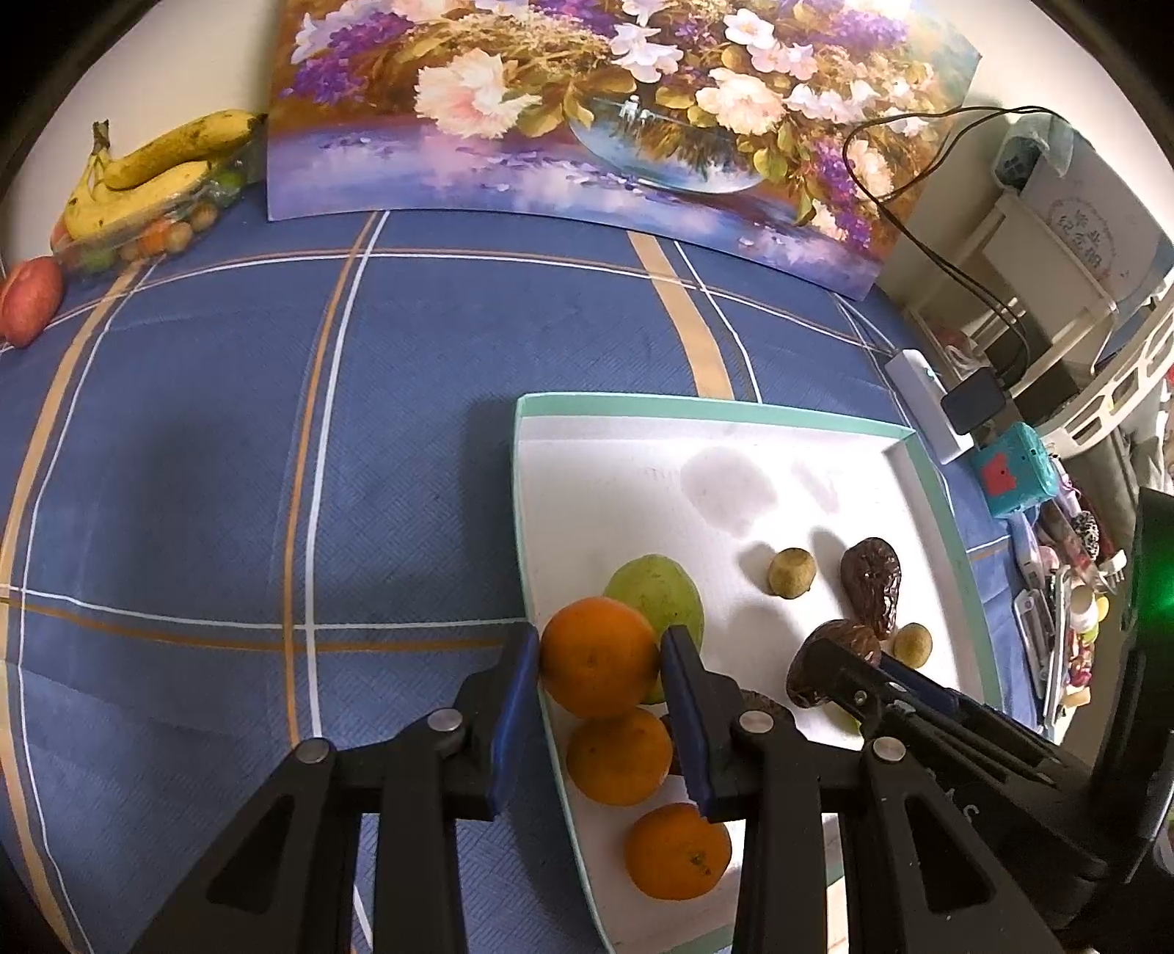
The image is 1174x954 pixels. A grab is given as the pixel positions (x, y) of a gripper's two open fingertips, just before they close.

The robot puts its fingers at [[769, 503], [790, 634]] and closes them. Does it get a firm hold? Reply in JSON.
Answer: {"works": false, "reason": "blocked"}

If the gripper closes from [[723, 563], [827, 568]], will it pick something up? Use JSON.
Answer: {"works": true}

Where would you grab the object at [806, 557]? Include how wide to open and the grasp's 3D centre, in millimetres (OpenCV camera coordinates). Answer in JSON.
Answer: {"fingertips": [[727, 567], [828, 592]], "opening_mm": 64, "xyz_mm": [90, 31, 201]}

